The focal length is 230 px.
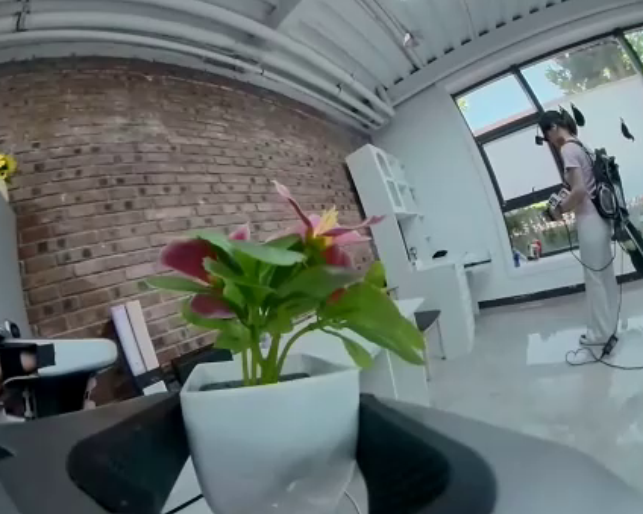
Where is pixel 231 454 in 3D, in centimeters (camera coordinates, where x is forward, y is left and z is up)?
(5.4, 2.7, -6.4)

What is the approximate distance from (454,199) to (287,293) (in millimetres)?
3054

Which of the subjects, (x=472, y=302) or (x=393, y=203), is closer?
(x=393, y=203)

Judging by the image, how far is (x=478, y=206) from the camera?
2.451 m

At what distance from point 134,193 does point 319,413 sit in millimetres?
1111

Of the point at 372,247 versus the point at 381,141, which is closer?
the point at 372,247

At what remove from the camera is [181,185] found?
950 millimetres

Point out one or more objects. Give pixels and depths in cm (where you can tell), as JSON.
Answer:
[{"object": "small white pot", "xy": [270, 446], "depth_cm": 5.7}, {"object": "blooms", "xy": [325, 225]}]

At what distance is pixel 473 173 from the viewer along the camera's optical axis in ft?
7.954

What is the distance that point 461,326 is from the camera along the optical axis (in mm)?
1690

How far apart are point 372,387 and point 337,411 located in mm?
907

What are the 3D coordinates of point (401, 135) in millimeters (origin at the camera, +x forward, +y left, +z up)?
(2827, -1058, 1571)

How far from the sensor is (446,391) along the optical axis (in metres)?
1.327

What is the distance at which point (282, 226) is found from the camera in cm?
137.2

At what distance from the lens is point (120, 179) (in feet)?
2.414

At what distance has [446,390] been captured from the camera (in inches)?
52.78

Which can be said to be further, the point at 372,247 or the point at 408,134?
the point at 408,134

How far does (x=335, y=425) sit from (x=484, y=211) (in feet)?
10.037
